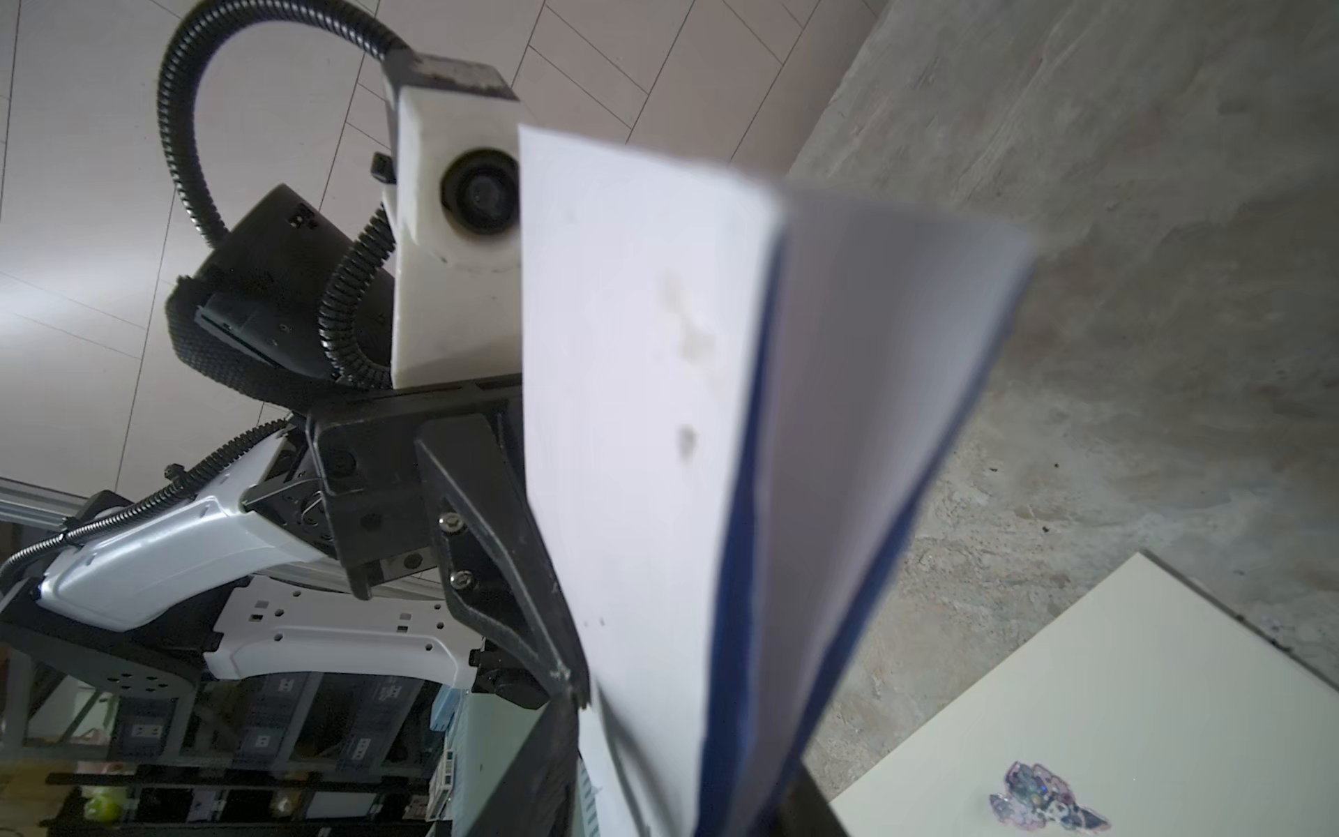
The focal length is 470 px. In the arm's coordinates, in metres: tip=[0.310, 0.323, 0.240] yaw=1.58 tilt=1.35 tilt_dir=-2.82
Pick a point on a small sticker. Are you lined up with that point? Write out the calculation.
Small sticker: at (1040, 798)
Spot straight below the gripper: (640, 720)
Gap right in the image ≈ -0.010 m (measured in the arm's xy plane; from this camera angle, the point appears right of the landing spot)
Gap up in the image ≈ 0.003 m
Image right, in the arm's axes = (cos(yaw), sin(yaw)) = (cos(1.58), sin(1.58)) = (-0.009, 1.000)
Image up, in the arm's axes = (-sin(yaw), cos(yaw)) = (-1.000, -0.009)
Move = gap right × image right + gap up × image up = -0.010 × (-0.009, 1.000) + 0.003 × (-1.000, -0.009) = (-0.003, -0.010) m
Target = tip + move = (0.310, 0.323) + (-0.003, -0.010) = (0.307, 0.313) m
Length of the move = √((-0.003)² + (-0.010)²) = 0.010 m
Lined up (within 0.02 m)? 0.010 < 0.02, so yes
